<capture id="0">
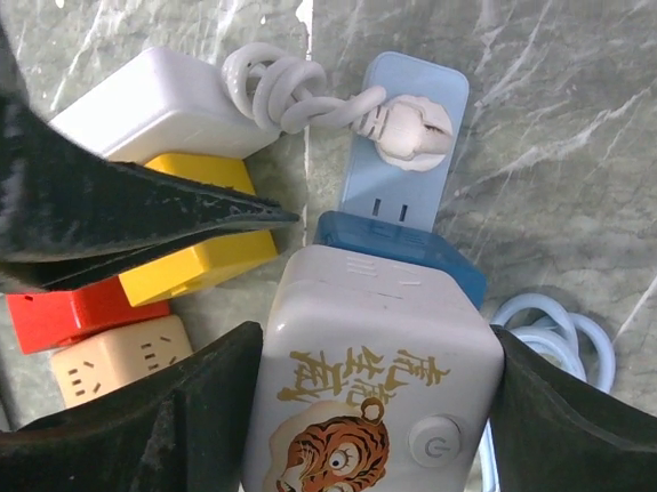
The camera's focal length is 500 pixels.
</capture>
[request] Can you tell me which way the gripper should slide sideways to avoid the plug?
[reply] right
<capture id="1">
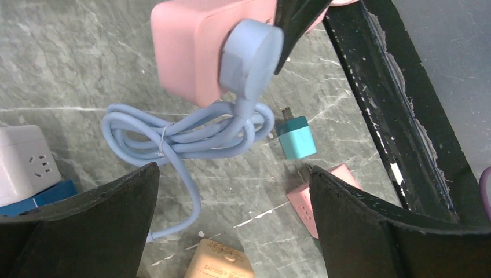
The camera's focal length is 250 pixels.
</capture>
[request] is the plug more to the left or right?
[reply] left
